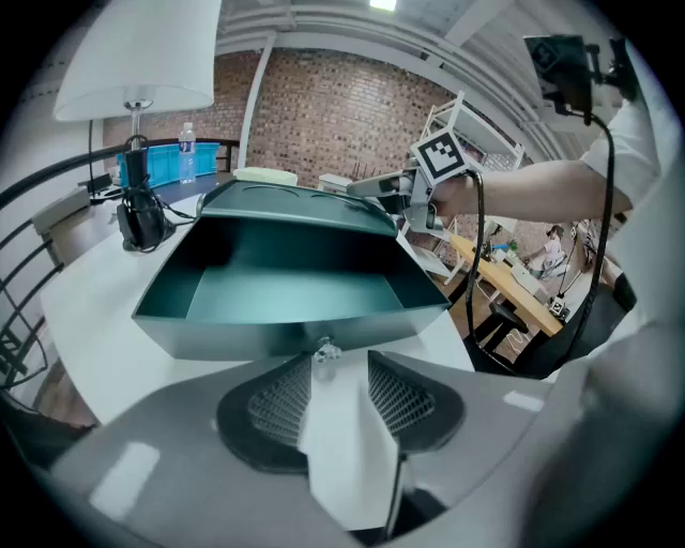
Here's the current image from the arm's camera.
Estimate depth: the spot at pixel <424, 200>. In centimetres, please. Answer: Roughly 23.0 centimetres from the viewpoint.
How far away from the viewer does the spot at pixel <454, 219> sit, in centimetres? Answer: About 210.8 centimetres.
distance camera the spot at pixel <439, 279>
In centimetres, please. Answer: Depth: 211.0 centimetres.
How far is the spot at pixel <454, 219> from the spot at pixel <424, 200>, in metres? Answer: Straight line: 2.543 metres.
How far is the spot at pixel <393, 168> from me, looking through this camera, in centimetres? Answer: Around 180.5 centimetres.
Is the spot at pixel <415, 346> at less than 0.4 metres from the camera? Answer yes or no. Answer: Yes
